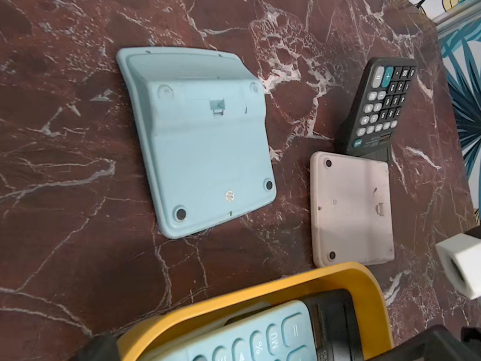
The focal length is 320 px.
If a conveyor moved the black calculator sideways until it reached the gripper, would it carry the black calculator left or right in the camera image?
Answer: left
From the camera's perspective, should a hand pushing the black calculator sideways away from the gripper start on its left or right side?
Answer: left
